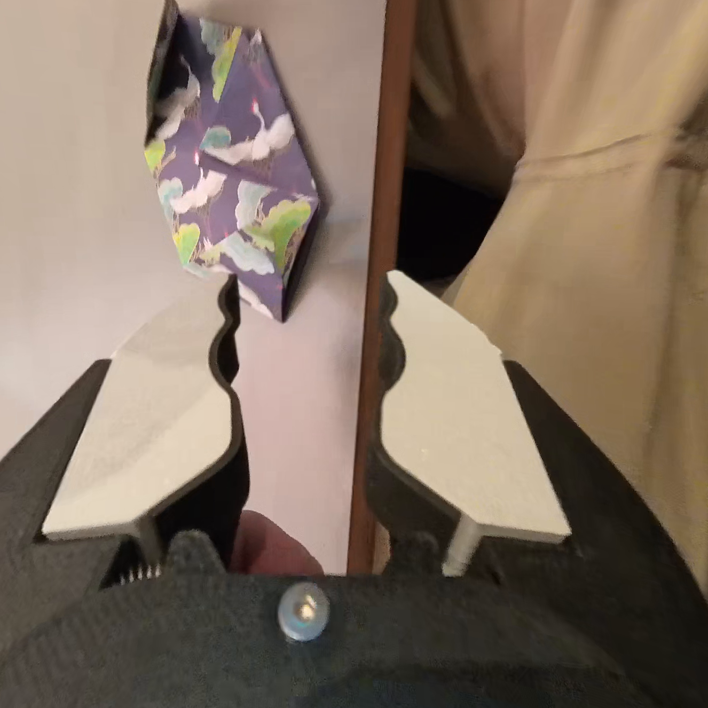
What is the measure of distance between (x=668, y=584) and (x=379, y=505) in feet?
0.128

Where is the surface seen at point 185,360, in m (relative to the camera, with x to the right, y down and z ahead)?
(-0.036, 0.001, 0.088)

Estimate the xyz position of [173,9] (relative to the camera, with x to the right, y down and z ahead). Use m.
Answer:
(-0.072, -0.137, 0.150)

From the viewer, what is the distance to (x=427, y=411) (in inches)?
3.25

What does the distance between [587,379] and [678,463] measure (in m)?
0.031

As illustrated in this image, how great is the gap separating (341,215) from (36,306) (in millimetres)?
197

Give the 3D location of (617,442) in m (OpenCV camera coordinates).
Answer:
(0.072, 0.023, 0.134)

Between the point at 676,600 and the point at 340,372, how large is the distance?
4.48 inches

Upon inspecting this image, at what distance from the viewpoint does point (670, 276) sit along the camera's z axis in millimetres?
120

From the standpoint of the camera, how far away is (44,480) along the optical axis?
2.53 inches

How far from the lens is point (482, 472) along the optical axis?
73 millimetres

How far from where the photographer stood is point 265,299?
0.547 feet

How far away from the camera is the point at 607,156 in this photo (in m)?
0.125

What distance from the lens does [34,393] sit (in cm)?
24.4

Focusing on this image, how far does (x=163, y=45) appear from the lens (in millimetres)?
152

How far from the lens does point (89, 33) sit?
0.176 meters
